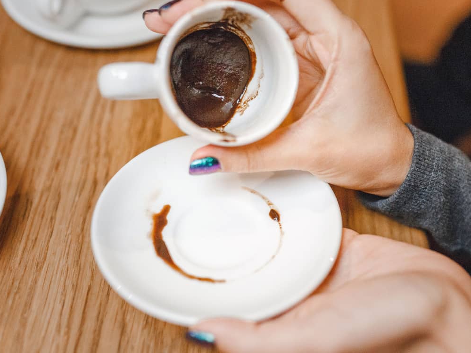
What size is the saucer under teacup at column 214, row 238 along its longest edge? Roughly is fine. Reply in plain English.
Physically, the saucer under teacup at column 214, row 238 is about 11 centimeters in length.

What's the range from the camera to the saucer under teacup at column 214, row 238? Roughly is fine. Reply in plain English.
The camera sees the saucer under teacup at column 214, row 238 at a depth of 30 centimeters.

